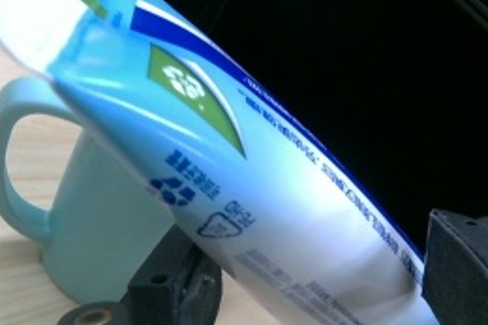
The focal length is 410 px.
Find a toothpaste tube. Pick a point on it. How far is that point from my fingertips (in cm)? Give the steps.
Where the fingertips would meet: at (322, 239), depth ≈ 11.2 cm
Toothpaste tube: at (273, 209), depth ≈ 9.5 cm
Ahead = object depth − fingertip depth = 9.5 − 11.2 = -1.7 cm
Right of the fingertips ≈ -1.3 cm
Down from the fingertips ≈ -0.8 cm
Distance = √(ahead² + right² + down²) = √((-1.7)² + (-1.3)² + (-0.8)²) = 2.3 cm
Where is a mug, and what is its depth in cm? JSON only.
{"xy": [104, 224], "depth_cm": 16.6}
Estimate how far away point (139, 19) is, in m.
0.073
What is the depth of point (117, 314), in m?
0.068
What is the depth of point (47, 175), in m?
0.237
